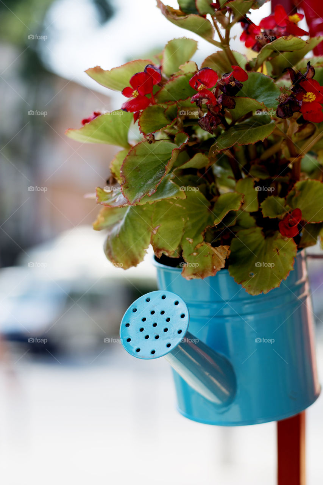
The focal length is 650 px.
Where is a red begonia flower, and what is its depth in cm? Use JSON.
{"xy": [283, 21], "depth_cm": 55.6}
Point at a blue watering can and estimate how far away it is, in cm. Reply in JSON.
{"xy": [229, 346], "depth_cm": 54.1}
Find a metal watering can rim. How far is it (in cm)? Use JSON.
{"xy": [223, 269], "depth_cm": 53.5}
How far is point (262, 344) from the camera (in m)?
0.541
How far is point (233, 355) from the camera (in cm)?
54.1
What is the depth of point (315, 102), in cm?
49.9
